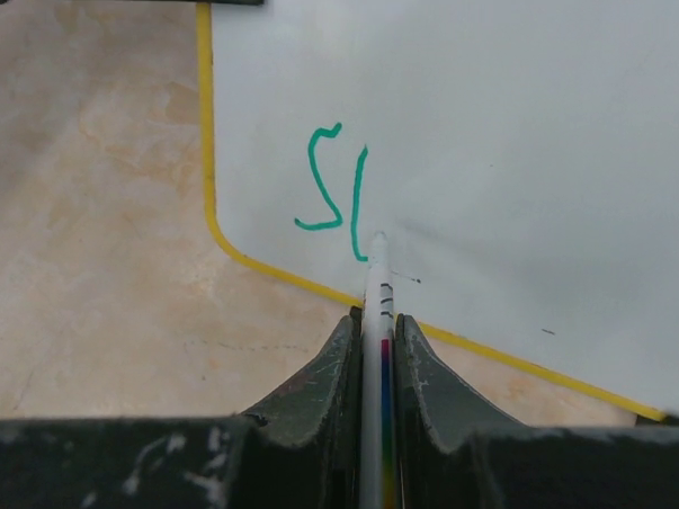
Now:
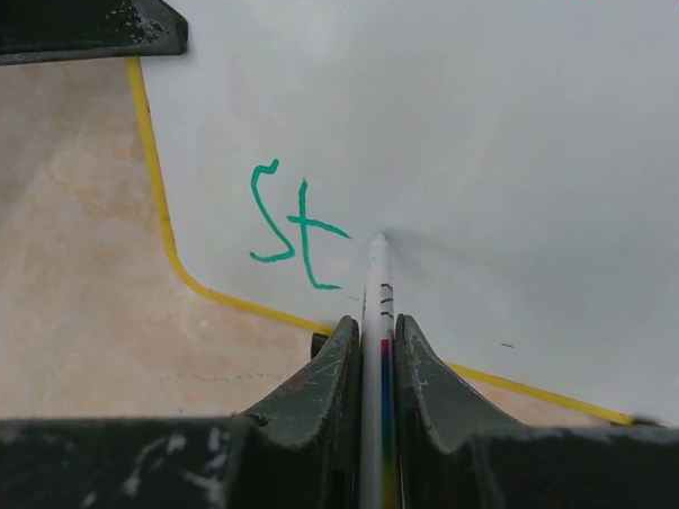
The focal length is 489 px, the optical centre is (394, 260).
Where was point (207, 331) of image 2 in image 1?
[236, 299]
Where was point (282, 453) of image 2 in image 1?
on the gripper
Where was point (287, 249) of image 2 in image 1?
[335, 218]
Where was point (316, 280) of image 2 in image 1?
[360, 252]
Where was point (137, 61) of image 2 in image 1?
[208, 8]
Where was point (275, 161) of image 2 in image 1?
[338, 125]
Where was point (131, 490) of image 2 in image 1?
on the gripper
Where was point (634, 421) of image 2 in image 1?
[665, 417]
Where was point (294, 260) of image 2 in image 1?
[340, 230]
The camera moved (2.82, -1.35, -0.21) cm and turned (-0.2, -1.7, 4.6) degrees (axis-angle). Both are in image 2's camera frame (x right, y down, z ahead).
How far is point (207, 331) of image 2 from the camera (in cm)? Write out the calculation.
Same point in image 1: (236, 299)
Lens distortion: small
Corrected for the turn = (236, 299) rotated by (0.2, 1.7, -4.6) degrees = (255, 309)
Shift in x = 255 - 207 = 48 px
Pixels from centre = 255 - 394 = -139 px
Depth = (focal length × move right - pixels from centre × move ahead) / shift = (489 × 2.82 - (-139) × (-0.21)) / 48 = (1378.98 - 29.19) / 48 = 1349.79 / 48 = 28.1 cm
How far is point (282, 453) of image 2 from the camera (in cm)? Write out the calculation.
Same point in image 1: it moves with the camera, so can't triangulate
Estimated depth ≈ 3.6 cm
